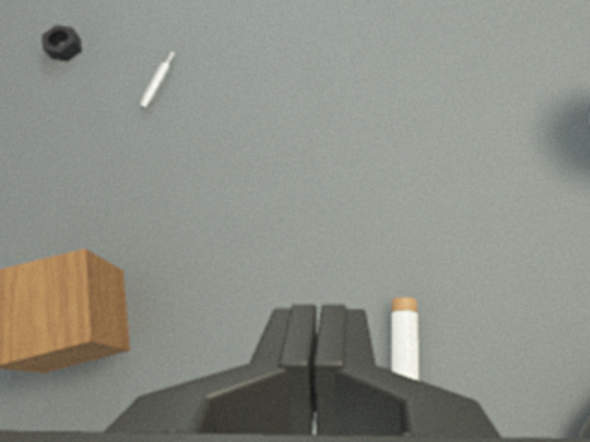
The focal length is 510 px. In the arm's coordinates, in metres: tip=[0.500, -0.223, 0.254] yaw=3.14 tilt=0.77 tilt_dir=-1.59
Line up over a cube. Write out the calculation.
Cube: pixel (56, 313)
Spot straight below the gripper: (340, 380)
Error right in the picture ≈ -0.160 m
Error up in the picture ≈ 0.032 m
Picture right, in the arm's axes = (cos(yaw), sin(yaw)) = (cos(3.14), sin(3.14)) = (-1.000, 0.002)
Picture up, in the arm's axes = (-sin(yaw), cos(yaw)) = (-0.002, -1.000)
Move = error right · picture right + error up · picture up = -0.160 · (-1.000, 0.002) + 0.032 · (-0.002, -1.000) = (0.160, -0.032) m
Target = tip + move = (0.500, -0.223) + (0.160, -0.032) = (0.660, -0.255) m
Length of the move = √(0.160² + (-0.032)²) = 0.163 m
Lined up before the move (within 0.02 m)? 0.163 ≥ 0.02, so no
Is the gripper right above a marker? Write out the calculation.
Marker: pixel (404, 337)
Spot straight below the gripper: (340, 380)
Error right in the picture ≈ 0.039 m
Error up in the picture ≈ 0.025 m
Picture right, in the arm's axes = (cos(yaw), sin(yaw)) = (cos(3.14), sin(3.14)) = (-1.000, 0.002)
Picture up, in the arm's axes = (-sin(yaw), cos(yaw)) = (-0.002, -1.000)
Move = error right · picture right + error up · picture up = 0.039 · (-1.000, 0.002) + 0.025 · (-0.002, -1.000) = (-0.039, -0.025) m
Target = tip + move = (0.500, -0.223) + (-0.039, -0.025) = (0.461, -0.248) m
Length of the move = √((-0.039)² + (-0.025)²) = 0.046 m
Lined up (within 0.02 m)? 0.046 ≥ 0.02, so no
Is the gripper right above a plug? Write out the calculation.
Plug: pixel (156, 82)
Spot straight below the gripper: (340, 380)
Error right in the picture ≈ -0.150 m
Error up in the picture ≈ 0.220 m
Picture right, in the arm's axes = (cos(yaw), sin(yaw)) = (cos(3.14), sin(3.14)) = (-1.000, 0.002)
Picture up, in the arm's axes = (-sin(yaw), cos(yaw)) = (-0.002, -1.000)
Move = error right · picture right + error up · picture up = -0.150 · (-1.000, 0.002) + 0.220 · (-0.002, -1.000) = (0.150, -0.220) m
Target = tip + move = (0.500, -0.223) + (0.150, -0.220) = (0.650, -0.443) m
Length of the move = √(0.150² + (-0.220)²) = 0.266 m
Lined up (within 0.02 m)? 0.266 ≥ 0.02, so no
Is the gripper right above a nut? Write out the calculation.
Nut: pixel (58, 37)
Spot straight below the gripper: (340, 380)
Error right in the picture ≈ -0.241 m
Error up in the picture ≈ 0.265 m
Picture right, in the arm's axes = (cos(yaw), sin(yaw)) = (cos(3.14), sin(3.14)) = (-1.000, 0.002)
Picture up, in the arm's axes = (-sin(yaw), cos(yaw)) = (-0.002, -1.000)
Move = error right · picture right + error up · picture up = -0.241 · (-1.000, 0.002) + 0.265 · (-0.002, -1.000) = (0.240, -0.265) m
Target = tip + move = (0.500, -0.223) + (0.240, -0.265) = (0.740, -0.488) m
Length of the move = √(0.240² + (-0.265)²) = 0.358 m
Lined up (within 0.02 m)? 0.358 ≥ 0.02, so no
